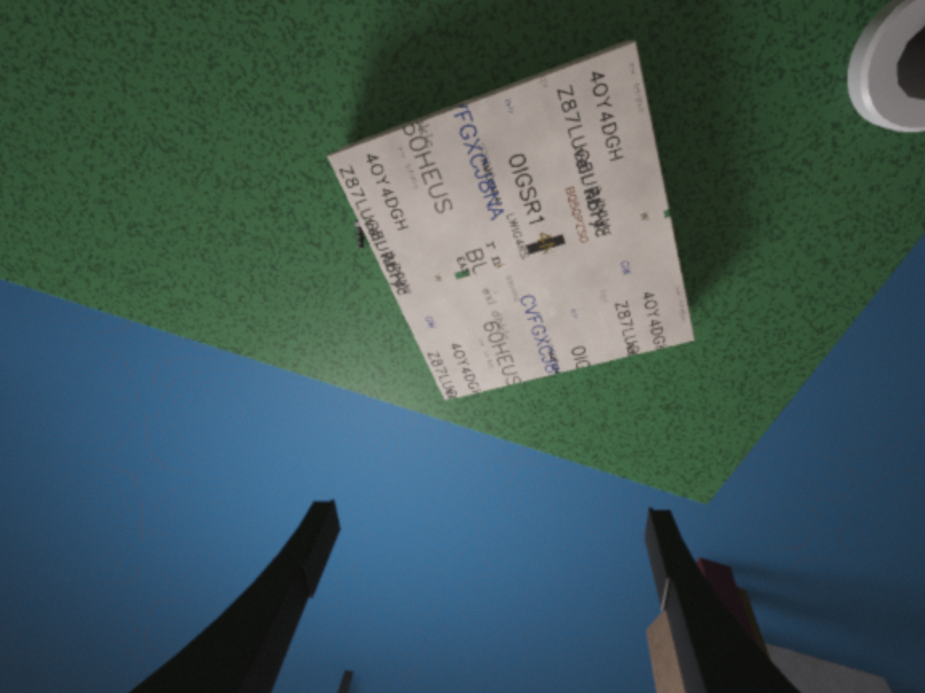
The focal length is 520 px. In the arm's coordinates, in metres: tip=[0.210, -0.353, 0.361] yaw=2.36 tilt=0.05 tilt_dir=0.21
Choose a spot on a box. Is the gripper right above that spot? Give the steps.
Box: at (526, 225)
Spot straight below the gripper: (525, 219)
Offset right in the picture ≈ 0.001 m
Offset up in the picture ≈ -0.006 m
Picture right, in the arm's axes = (cos(yaw), sin(yaw)) = (cos(2.36), sin(2.36)) = (-0.710, 0.704)
Picture up, in the arm's axes = (-sin(yaw), cos(yaw)) = (-0.704, -0.710)
Move = offset right * picture right + offset up * picture up = 0.001 * (-0.710, 0.704) + (-0.006) * (-0.704, -0.710) = (0.004, 0.005) m
Target = tip + move = (0.210, -0.353) + (0.004, 0.005) = (0.214, -0.348) m
Distance to move = sqrt(0.004^2 + 0.005^2) = 0.006 m
Lined up (within 0.02 m)? 0.006 < 0.02, so yes
